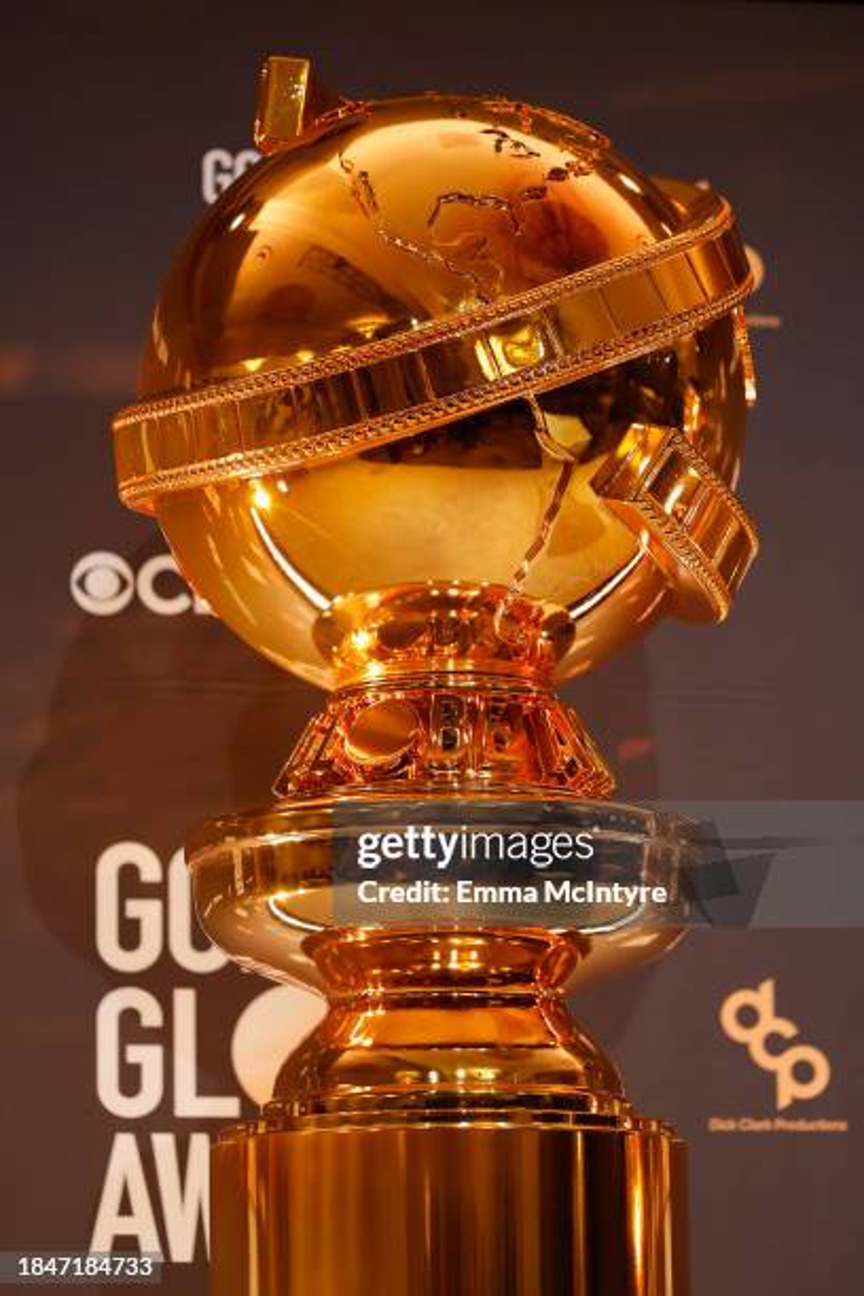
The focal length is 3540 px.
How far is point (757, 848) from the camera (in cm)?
382.0
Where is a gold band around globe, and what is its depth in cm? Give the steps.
Location: (439, 365)
Edges: (121, 473), (744, 263)
Apparent size = sqrt((744 - 121)**2 + (473 - 263)**2) = 657 px
Real size ~ 59.3 cm
Distance = focal length * real size / apparent size = 3540 * 59.3 / 657 = 319.5 cm
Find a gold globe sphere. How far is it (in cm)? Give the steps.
Location: (435, 371)
Edges: (130, 498), (735, 244)
Apparent size = sqrt((735 - 130)**2 + (498 - 244)**2) = 656 px
Real size ~ 59.8 cm
Distance = focal length * real size / apparent size = 3540 * 59.8 / 656 = 322.7 cm
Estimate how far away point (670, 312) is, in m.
3.238
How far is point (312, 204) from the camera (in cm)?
323.0
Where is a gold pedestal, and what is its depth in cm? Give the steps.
Location: (450, 1210)
Edges: (212, 1210), (682, 1206)
Apparent size = sqrt((682 - 212)**2 + (1210 - 1206)**2) = 470 px
Real size ~ 42.2 cm
Distance = focal length * real size / apparent size = 3540 * 42.2 / 470 = 317.8 cm
